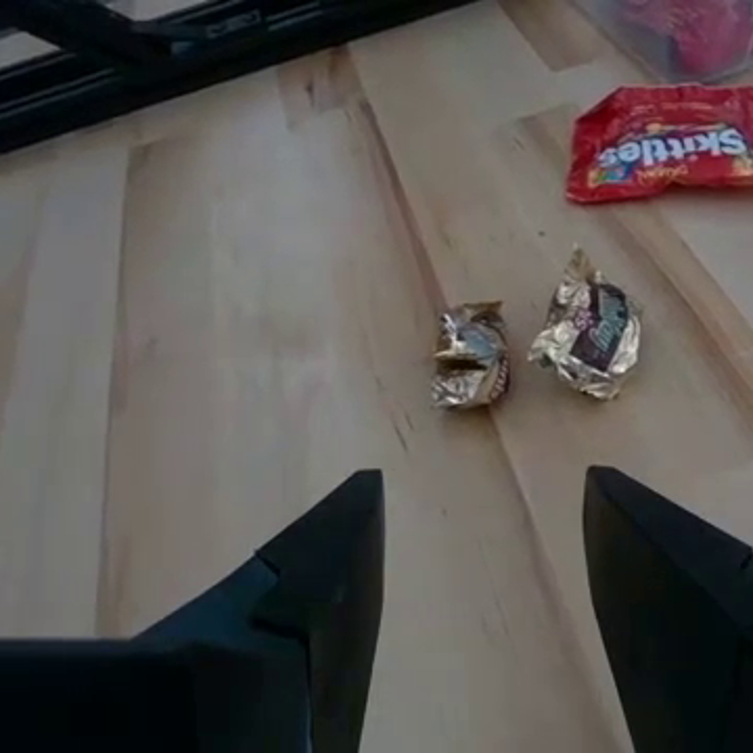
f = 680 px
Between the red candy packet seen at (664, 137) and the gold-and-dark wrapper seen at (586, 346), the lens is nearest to the gold-and-dark wrapper.
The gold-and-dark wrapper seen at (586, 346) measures 3.1 cm across.
